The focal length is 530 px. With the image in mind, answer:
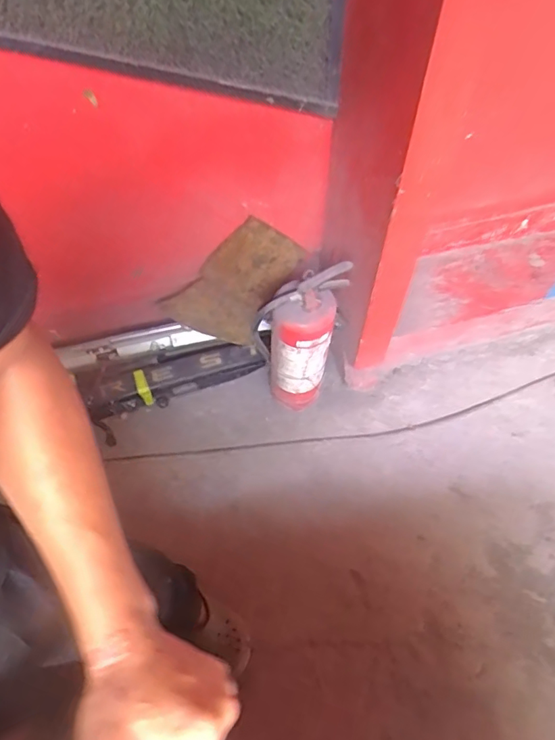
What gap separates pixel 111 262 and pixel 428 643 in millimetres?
1098

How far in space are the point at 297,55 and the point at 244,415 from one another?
2.852 feet

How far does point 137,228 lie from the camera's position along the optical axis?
115.7 centimetres

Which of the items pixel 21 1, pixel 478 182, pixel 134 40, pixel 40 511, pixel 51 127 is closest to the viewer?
pixel 40 511

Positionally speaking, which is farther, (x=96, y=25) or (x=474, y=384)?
(x=474, y=384)

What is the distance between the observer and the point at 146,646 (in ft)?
1.146

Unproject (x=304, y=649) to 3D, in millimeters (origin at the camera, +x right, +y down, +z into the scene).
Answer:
(60, 618, 1163)

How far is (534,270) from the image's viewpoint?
51.02 inches

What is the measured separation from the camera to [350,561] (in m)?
1.239

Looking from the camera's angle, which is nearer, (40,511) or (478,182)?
(40,511)

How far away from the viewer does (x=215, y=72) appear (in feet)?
2.686

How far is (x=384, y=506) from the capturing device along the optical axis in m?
1.291

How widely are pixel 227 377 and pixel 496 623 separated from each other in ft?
2.836

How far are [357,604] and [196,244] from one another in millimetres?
891

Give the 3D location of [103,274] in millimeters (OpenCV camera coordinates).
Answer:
(-403, -220, 1228)

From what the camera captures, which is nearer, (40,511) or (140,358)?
(40,511)

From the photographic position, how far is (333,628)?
3.852 ft

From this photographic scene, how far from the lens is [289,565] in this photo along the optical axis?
4.117 feet

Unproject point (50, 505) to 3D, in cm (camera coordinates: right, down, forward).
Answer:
(-15.5, 9.3, 35.9)

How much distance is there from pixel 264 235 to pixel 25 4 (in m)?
0.636

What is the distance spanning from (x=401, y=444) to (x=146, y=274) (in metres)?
0.751

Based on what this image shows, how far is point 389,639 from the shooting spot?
45.49 inches

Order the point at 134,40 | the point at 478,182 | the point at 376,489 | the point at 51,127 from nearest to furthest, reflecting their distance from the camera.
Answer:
the point at 134,40
the point at 51,127
the point at 478,182
the point at 376,489
